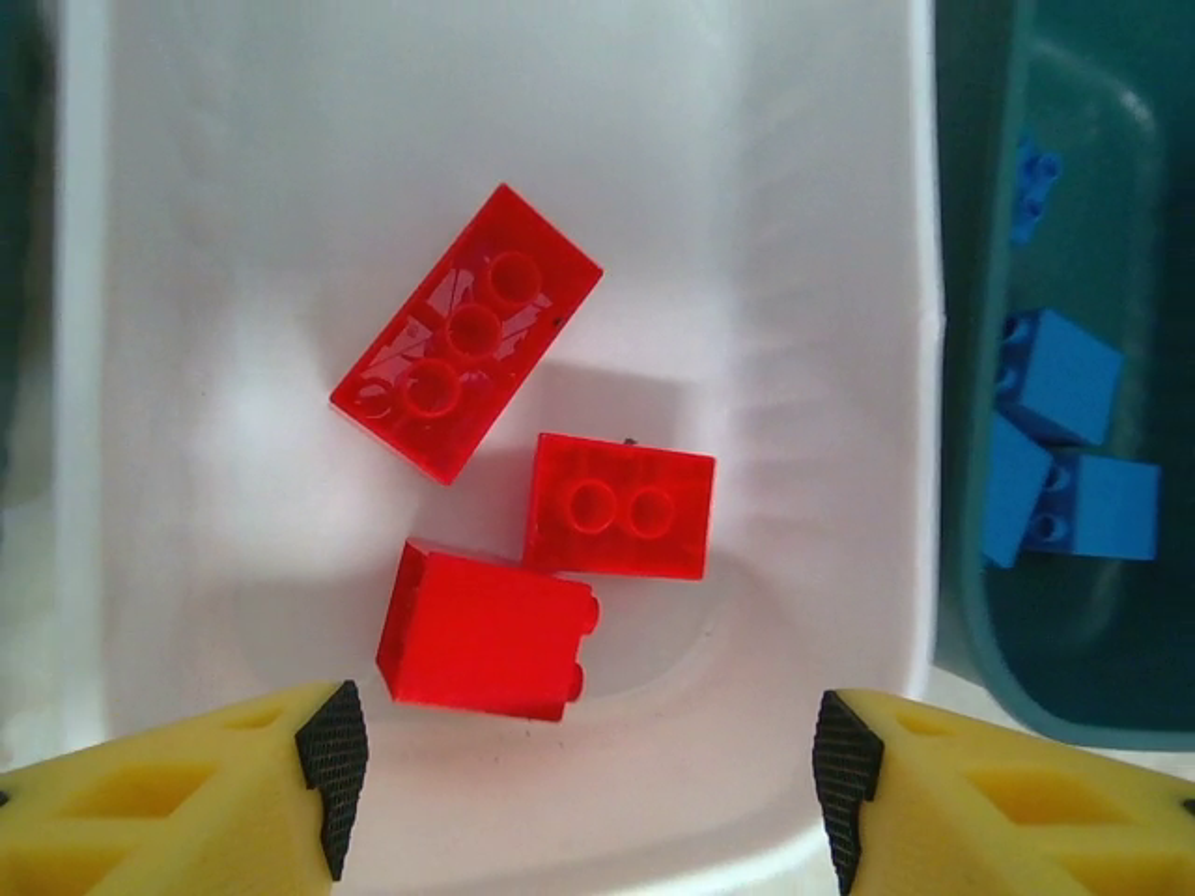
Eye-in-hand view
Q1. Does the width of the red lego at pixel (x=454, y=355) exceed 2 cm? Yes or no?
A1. yes

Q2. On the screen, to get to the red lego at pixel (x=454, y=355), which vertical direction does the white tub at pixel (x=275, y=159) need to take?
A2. down

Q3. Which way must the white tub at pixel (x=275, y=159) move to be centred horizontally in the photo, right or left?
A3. right

